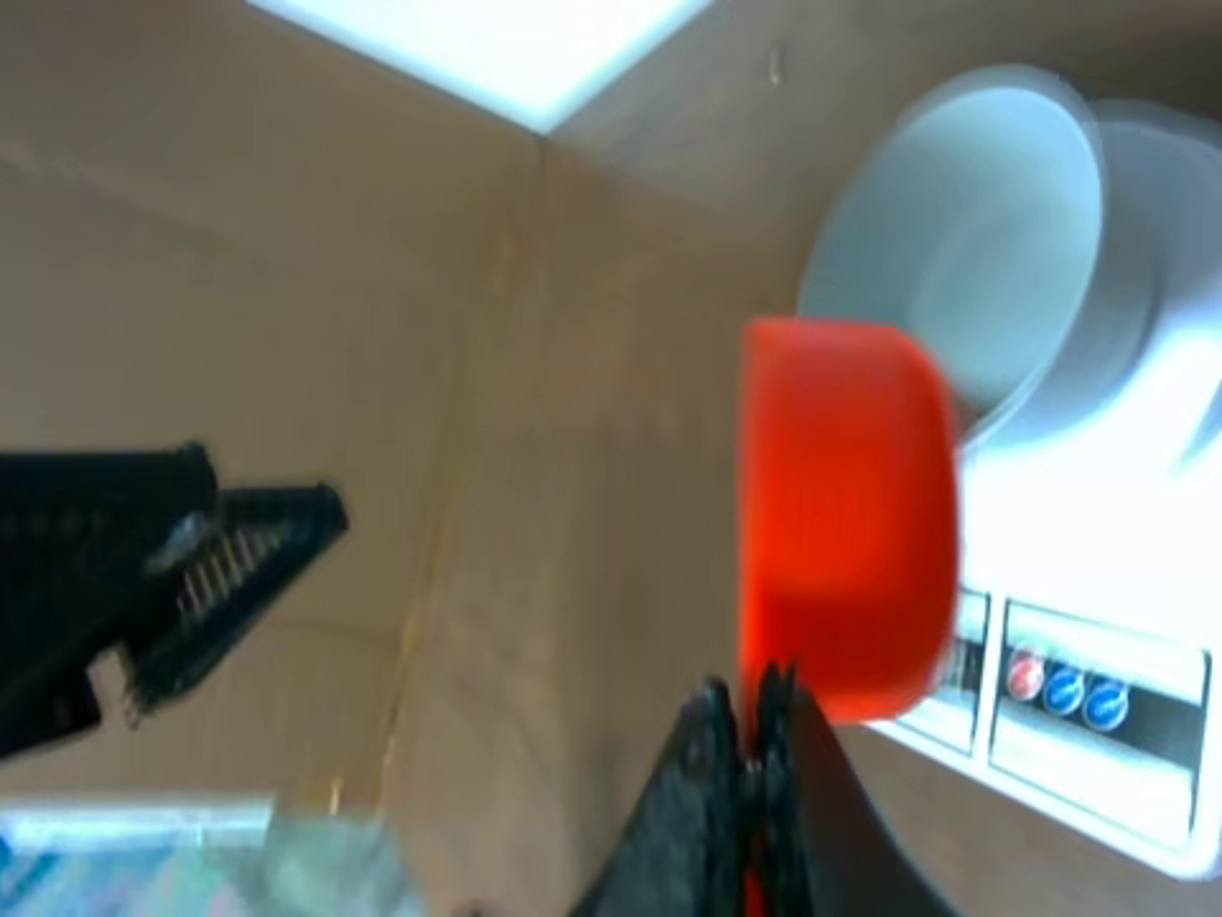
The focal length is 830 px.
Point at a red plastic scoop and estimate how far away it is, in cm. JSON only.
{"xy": [849, 500], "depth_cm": 10.6}
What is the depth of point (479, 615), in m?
0.771
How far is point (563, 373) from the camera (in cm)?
72.6
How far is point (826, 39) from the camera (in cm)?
48.4
